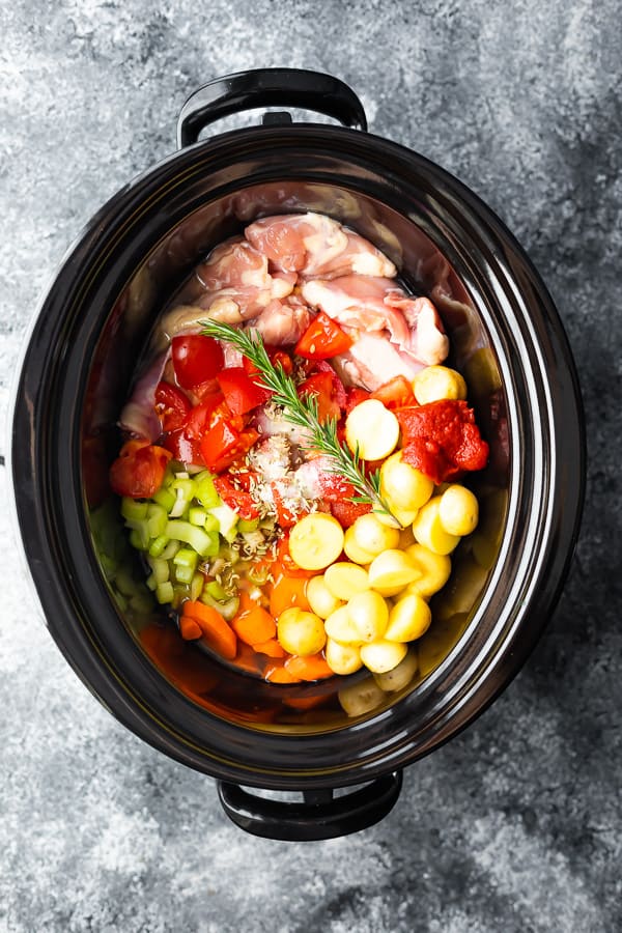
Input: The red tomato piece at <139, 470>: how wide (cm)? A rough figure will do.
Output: 3 centimetres.
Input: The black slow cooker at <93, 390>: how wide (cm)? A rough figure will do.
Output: 31 centimetres.
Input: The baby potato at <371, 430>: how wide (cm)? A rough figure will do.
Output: 3 centimetres.
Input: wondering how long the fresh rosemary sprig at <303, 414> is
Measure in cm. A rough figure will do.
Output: 16 centimetres.
